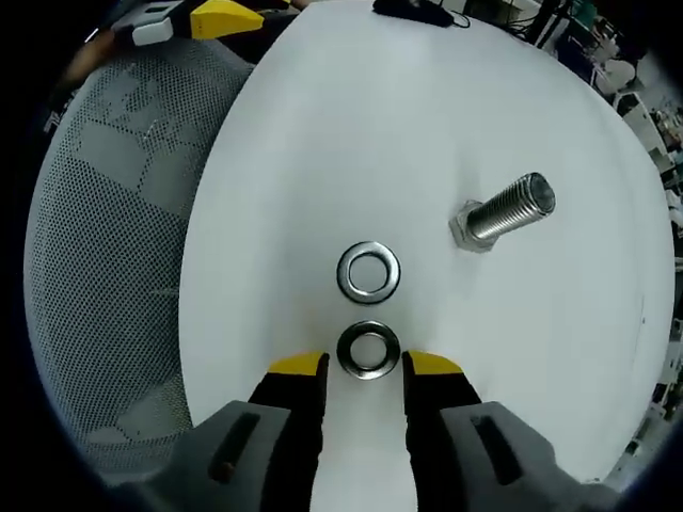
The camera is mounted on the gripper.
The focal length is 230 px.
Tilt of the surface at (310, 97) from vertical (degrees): 90 deg
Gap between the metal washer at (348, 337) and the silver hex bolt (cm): 6.2 centimetres
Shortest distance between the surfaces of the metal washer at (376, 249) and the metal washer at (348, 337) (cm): 1.0 centimetres
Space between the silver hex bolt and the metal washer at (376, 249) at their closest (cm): 3.5 centimetres
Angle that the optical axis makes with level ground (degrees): 81 deg
